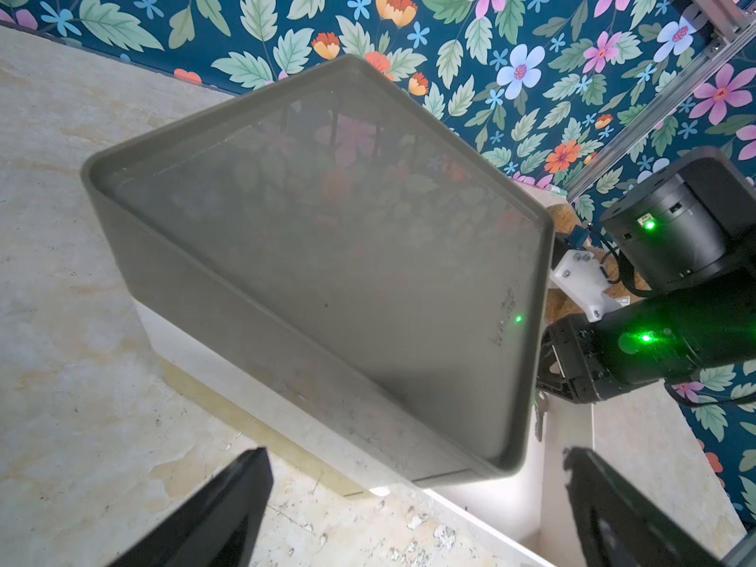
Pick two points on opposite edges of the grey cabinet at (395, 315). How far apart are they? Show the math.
Actual size ≈ 19.9 cm
Edges: (163, 127), (529, 424)
Size in pixels = sqrt((529 - 163)^2 + (424 - 127)^2) = 471 px
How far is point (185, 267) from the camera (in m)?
0.116
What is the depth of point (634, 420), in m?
0.525
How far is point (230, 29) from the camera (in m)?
0.431
